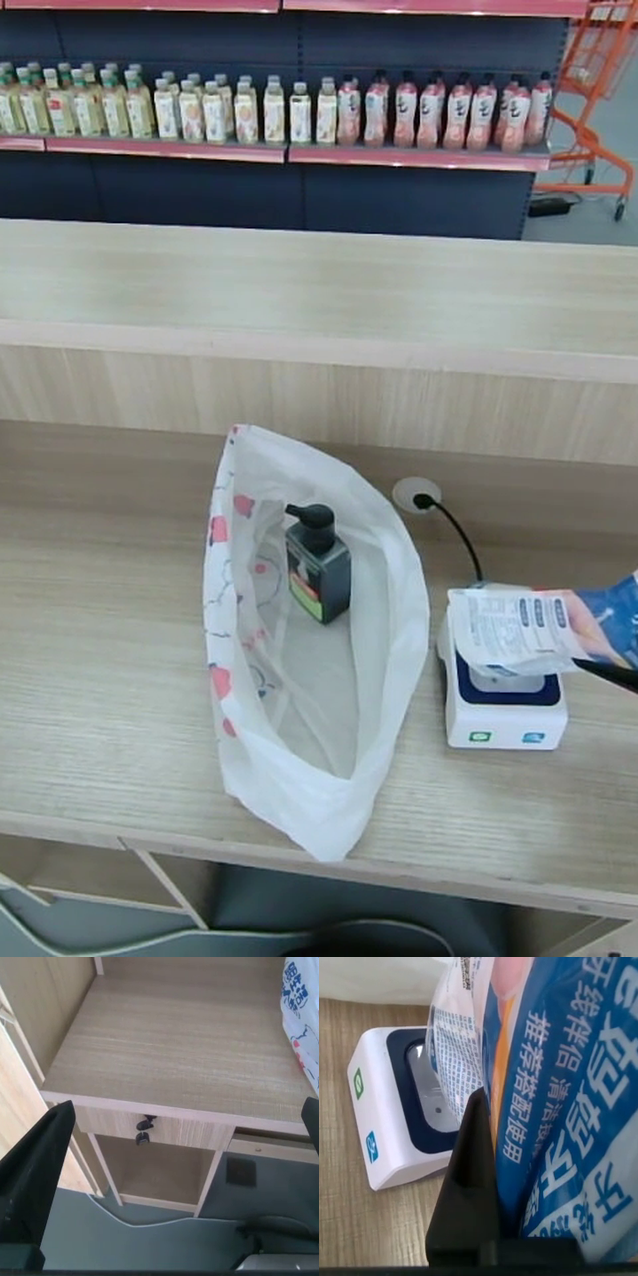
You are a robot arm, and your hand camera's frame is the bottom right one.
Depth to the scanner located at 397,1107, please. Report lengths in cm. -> It's roughly 16.8 cm from the lens.
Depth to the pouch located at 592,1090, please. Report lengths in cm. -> It's roughly 5.7 cm from the lens.
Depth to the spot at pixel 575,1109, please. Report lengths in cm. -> It's roughly 6.3 cm from the lens.
